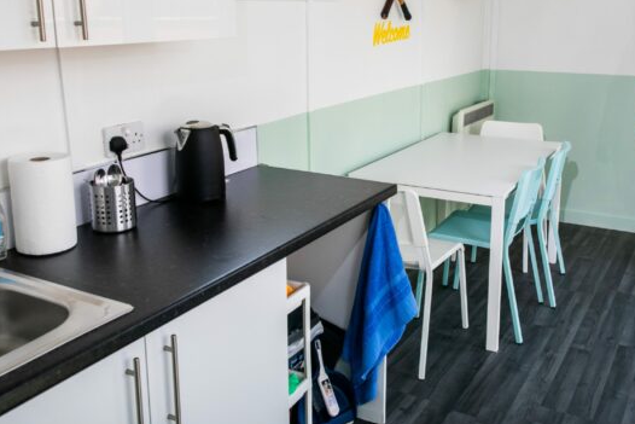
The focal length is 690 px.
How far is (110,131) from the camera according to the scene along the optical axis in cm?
197

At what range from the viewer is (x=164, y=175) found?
2159mm

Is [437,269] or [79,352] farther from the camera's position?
[437,269]

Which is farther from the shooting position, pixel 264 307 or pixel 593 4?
pixel 593 4

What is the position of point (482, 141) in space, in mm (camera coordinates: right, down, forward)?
(913, -388, 3774)

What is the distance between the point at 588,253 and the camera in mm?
4083

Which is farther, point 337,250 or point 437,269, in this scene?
point 437,269

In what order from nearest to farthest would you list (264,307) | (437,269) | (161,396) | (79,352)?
(79,352)
(161,396)
(264,307)
(437,269)

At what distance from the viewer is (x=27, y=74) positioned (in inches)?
67.3

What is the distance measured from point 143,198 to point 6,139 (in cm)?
48

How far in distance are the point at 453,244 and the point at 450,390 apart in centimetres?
64

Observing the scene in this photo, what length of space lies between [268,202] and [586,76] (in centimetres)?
307

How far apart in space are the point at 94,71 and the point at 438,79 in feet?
8.28

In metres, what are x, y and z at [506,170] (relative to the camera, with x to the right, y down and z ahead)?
(0.86, -0.19, 3.12)

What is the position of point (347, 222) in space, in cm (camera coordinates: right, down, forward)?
(9, 3, 220)

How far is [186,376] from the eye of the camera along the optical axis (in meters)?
1.53

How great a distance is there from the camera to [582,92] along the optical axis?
4.41 m

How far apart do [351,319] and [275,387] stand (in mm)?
515

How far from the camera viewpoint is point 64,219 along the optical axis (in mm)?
1698

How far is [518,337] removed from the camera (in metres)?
3.03

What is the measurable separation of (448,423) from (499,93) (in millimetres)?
2846

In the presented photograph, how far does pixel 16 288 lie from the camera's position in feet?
5.02

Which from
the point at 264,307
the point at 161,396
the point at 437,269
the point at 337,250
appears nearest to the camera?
the point at 161,396
